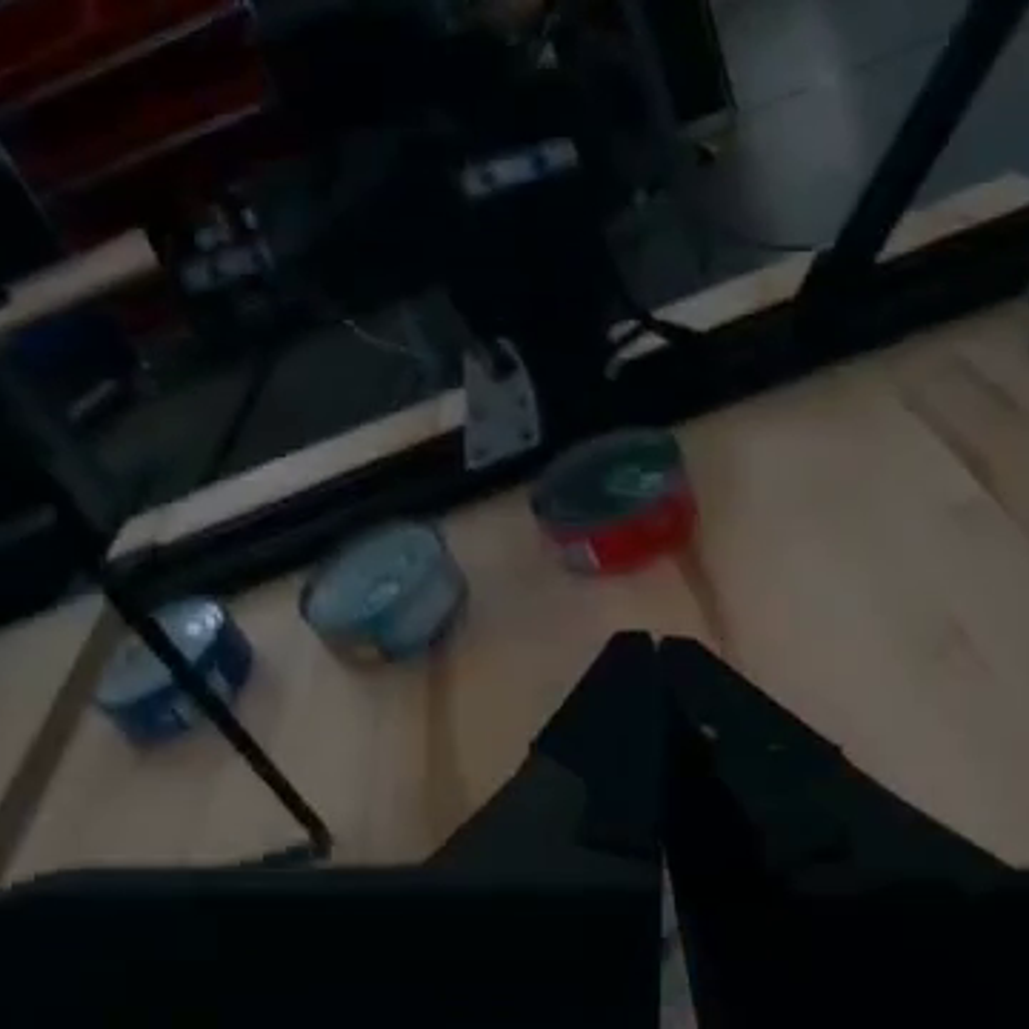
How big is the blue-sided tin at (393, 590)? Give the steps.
Physical size ≈ 7.6 cm
Endpoints: (329, 647), (445, 544)
Size in the image = √((445 − 329)² + (647 − 544)²) = 155 px
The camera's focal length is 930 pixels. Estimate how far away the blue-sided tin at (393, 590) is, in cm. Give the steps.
Distance = focal length × physical size ÷ size in the image = 930 × 7.6 ÷ 155 = 45.6 cm
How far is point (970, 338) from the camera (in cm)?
52.0
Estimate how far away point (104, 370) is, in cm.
346.8
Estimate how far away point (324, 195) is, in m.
0.349
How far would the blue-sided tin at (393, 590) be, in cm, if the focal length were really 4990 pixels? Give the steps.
Distance = focal length × physical size ÷ size in the image = 4990 × 7.6 ÷ 155 = 244.7 cm
